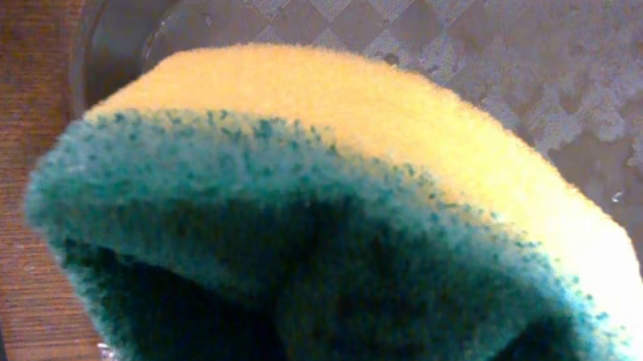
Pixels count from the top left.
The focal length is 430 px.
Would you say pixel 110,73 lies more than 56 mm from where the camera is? Yes
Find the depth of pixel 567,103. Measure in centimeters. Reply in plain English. The z-distance from the camera to pixel 567,103 is 14.2 cm.
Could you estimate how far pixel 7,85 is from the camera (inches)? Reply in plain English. Pixel 7,85 has a depth from the camera of 5.4 in.
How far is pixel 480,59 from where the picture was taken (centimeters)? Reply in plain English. Pixel 480,59 lies at roughly 13.8 cm from the camera.
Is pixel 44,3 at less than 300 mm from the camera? Yes
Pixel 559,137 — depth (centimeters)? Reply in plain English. Pixel 559,137 lies at roughly 14.6 cm from the camera.
